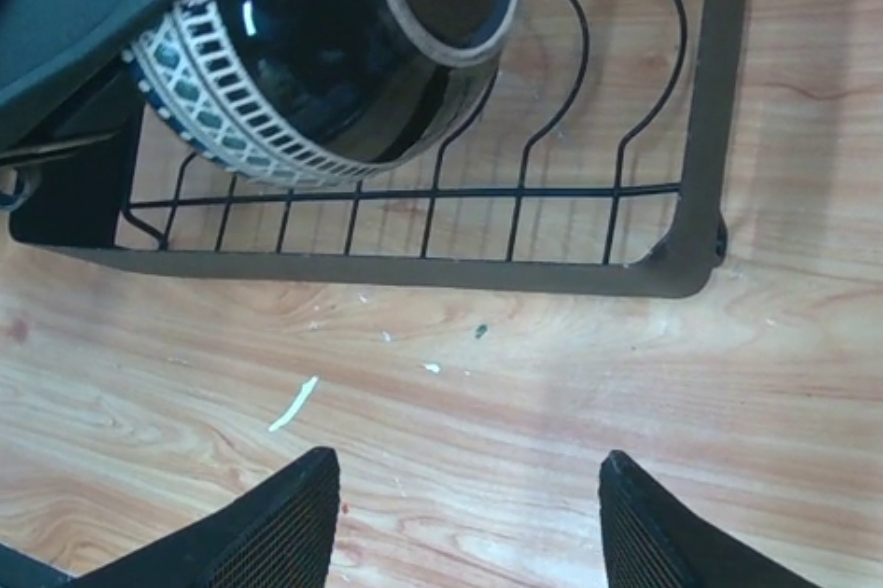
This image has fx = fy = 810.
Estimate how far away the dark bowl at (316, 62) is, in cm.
18.3
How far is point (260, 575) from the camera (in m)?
0.099
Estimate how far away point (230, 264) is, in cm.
33.2
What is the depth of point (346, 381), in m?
0.338
